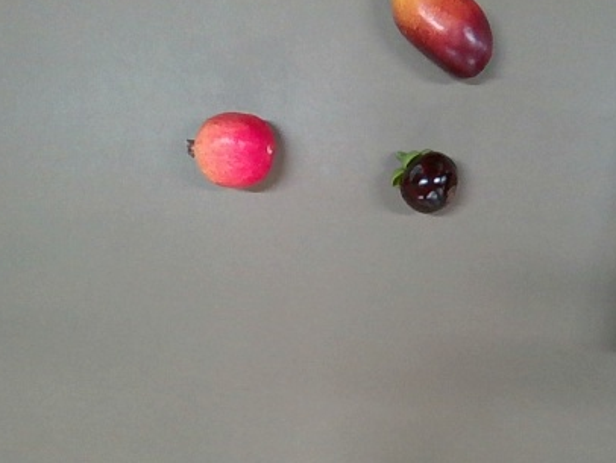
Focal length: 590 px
Work out how far the point at column 455, row 401 is from the camera's viewpoint. Round it.
Answer: about 25 inches
Estimate the distance from the camera to the point at column 311, row 404. Round it.
Answer: about 26 inches
Distance of the point at column 73, row 425 from the lens? Round it.
Answer: about 28 inches
Checking: how far is the point at column 237, row 96 from my camera right now? Round it.
Answer: about 25 inches
How far into the scene is the point at column 284, row 181, counting from the camera? Round it.
Answer: about 25 inches
How far is the point at column 484, row 325 from me, looking through this camera? Round it.
Answer: about 25 inches
What's the depth of the point at column 445, row 459 in this frame? Round it.
Answer: about 25 inches
